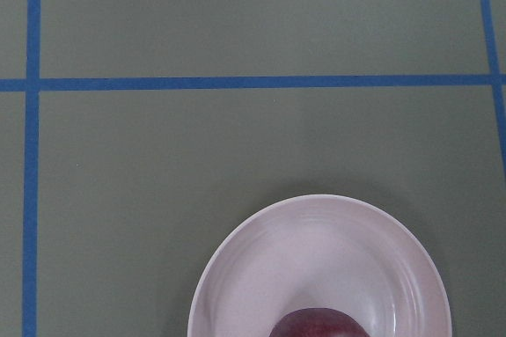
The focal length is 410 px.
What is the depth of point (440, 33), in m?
0.365
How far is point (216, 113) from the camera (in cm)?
33.6
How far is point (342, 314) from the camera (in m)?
0.286
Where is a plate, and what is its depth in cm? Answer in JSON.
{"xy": [331, 251], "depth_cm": 32.7}
